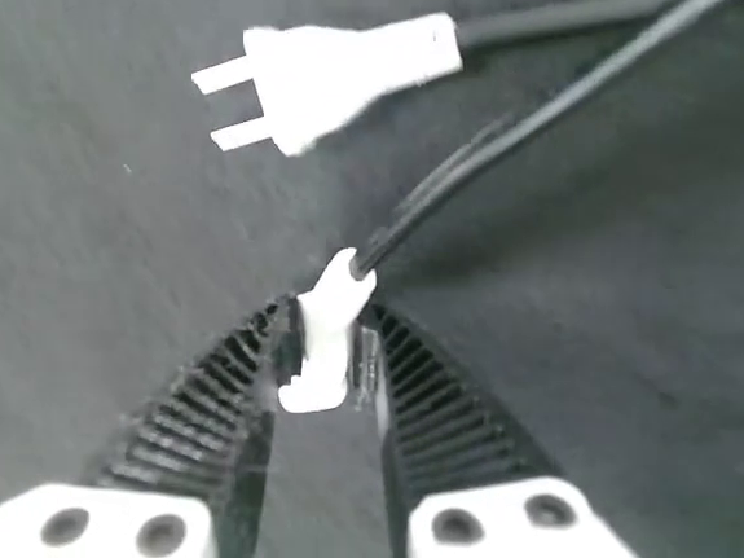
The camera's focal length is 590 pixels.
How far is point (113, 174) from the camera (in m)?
0.149
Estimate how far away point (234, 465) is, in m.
0.086
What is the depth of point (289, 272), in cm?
14.4
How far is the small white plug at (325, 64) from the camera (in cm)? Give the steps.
Real size ≈ 2.0 cm
Opposite edges: (323, 27), (331, 131)
Size in the image = sqrt((331 - 323)^2 + (131 - 27)^2) = 104 px
Distance from the camera = focal length * real size / size in the image = 590 * 2.0 / 104 = 11.3 cm
